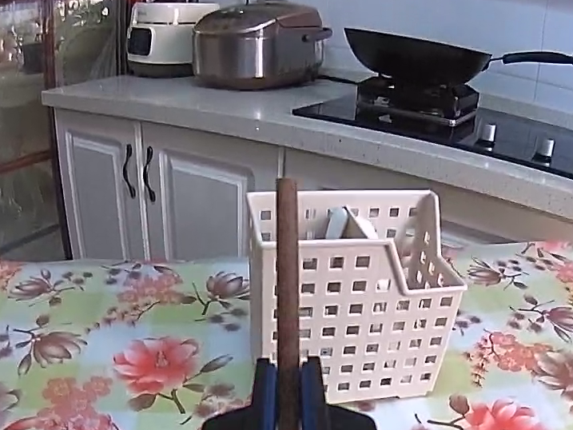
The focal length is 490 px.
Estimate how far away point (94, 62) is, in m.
1.51
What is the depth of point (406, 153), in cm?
71.8
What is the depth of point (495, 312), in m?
0.50
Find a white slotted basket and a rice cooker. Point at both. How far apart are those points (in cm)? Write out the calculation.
White slotted basket: at (377, 302), depth ≈ 32.6 cm
Rice cooker: at (160, 35), depth ≈ 124.6 cm
Difference in the image plane ≈ 76.2 cm
Depth difference = 124.6 − 32.6 = 92.0 cm
Straight-line distance = √(difference in the image plane² + depth difference²) = √(76.2² + 92.0²) = 119.5 cm
